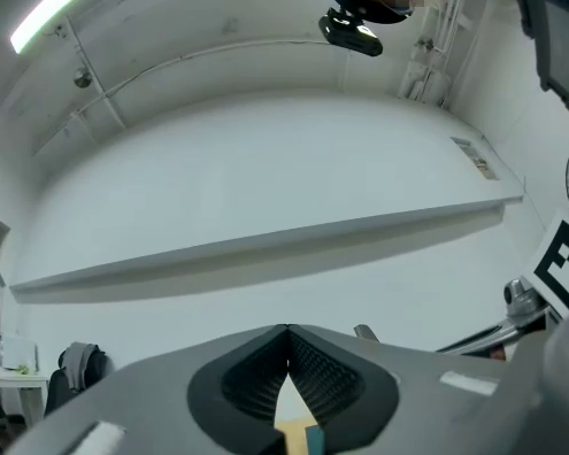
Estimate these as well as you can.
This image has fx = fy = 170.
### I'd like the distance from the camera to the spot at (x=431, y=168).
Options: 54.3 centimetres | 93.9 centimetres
93.9 centimetres

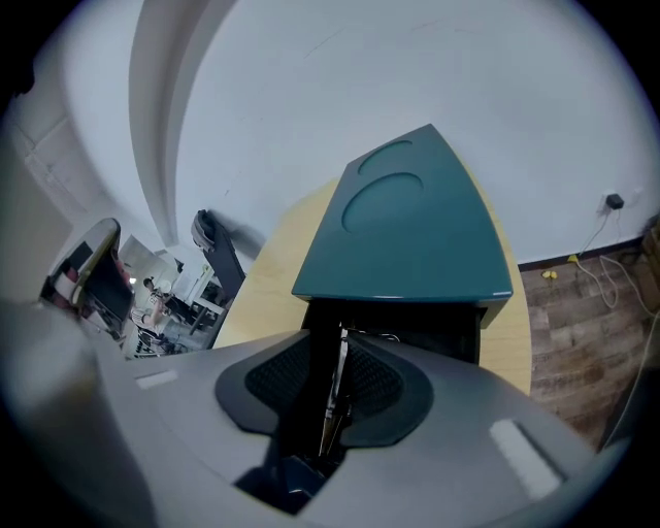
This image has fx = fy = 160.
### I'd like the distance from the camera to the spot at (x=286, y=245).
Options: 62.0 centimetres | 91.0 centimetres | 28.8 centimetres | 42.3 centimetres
42.3 centimetres

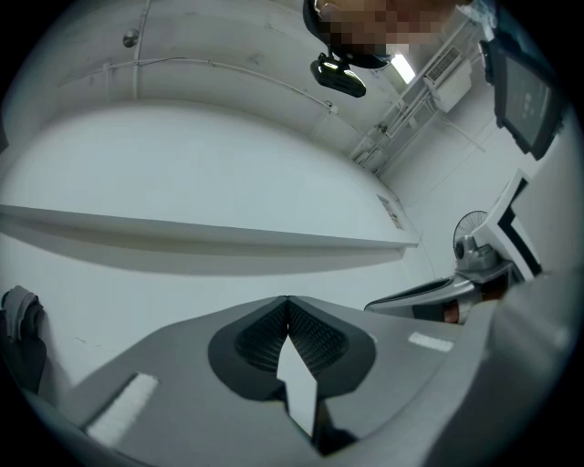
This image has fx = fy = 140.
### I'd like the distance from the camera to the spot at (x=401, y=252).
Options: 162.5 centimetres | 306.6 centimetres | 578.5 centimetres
162.5 centimetres

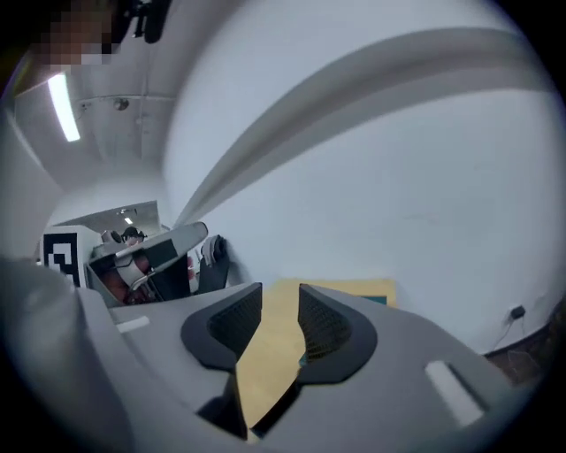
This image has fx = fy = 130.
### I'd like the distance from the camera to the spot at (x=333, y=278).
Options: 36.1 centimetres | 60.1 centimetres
60.1 centimetres

